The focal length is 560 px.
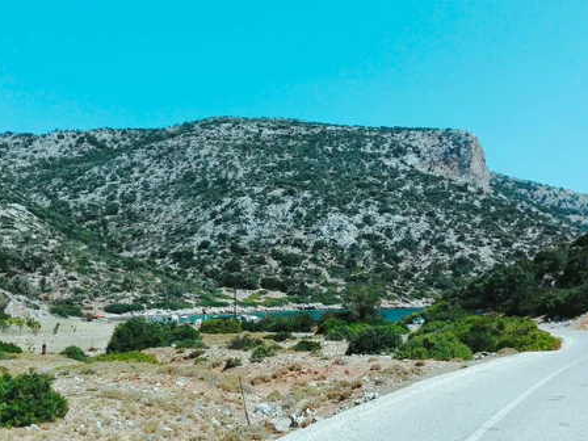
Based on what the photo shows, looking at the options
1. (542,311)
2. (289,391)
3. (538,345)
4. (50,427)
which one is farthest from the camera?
(542,311)

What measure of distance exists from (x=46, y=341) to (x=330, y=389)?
3209 centimetres

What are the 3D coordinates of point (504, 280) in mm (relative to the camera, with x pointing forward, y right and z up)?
(56901, 21378, -6064)

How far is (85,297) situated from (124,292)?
586 centimetres

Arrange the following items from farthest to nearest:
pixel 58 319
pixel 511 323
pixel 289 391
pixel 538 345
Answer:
pixel 58 319
pixel 511 323
pixel 538 345
pixel 289 391

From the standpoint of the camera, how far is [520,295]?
52394 millimetres

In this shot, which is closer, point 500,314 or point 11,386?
point 11,386

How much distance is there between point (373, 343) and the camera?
26.7 metres

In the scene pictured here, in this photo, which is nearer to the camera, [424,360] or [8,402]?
[8,402]

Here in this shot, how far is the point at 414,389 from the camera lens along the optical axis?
12662 mm

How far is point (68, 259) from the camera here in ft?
248

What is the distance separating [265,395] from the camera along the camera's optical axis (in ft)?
55.6

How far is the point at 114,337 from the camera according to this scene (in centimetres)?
3490

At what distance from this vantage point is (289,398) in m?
14.7

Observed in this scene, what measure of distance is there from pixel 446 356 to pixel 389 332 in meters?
6.91

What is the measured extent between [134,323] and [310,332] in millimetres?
17631

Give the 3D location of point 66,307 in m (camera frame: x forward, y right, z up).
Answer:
(63.39, -26.26, -10.06)

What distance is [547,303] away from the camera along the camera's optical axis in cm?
4702

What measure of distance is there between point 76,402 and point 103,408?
126 centimetres

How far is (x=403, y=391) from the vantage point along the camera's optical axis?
12.4 meters

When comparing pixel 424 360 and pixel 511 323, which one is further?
pixel 511 323

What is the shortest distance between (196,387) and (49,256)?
6412 centimetres

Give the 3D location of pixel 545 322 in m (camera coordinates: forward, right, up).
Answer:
(45.09, 20.18, -8.17)
